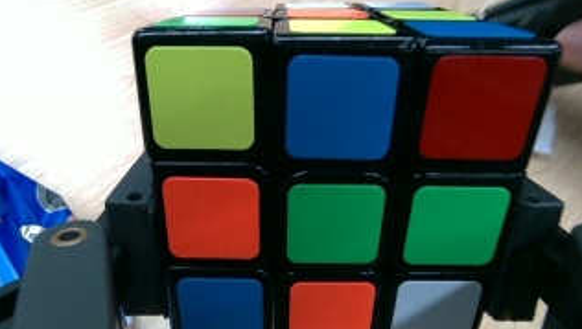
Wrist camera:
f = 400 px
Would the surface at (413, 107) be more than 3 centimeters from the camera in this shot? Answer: yes
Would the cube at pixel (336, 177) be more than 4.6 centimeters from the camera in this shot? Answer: yes
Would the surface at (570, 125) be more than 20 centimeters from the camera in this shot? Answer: yes
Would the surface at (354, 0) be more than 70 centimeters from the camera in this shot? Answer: no
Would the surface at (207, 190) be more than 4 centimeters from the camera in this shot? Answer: yes
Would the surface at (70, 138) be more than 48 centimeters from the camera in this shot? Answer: no
